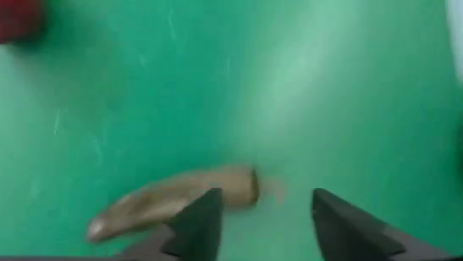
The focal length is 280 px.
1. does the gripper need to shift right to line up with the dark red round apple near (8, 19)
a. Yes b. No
b
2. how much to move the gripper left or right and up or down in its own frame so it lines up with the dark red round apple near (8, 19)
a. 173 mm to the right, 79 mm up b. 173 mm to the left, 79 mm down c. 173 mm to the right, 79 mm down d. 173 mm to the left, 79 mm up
d
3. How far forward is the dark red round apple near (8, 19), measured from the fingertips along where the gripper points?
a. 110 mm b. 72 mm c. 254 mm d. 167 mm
a
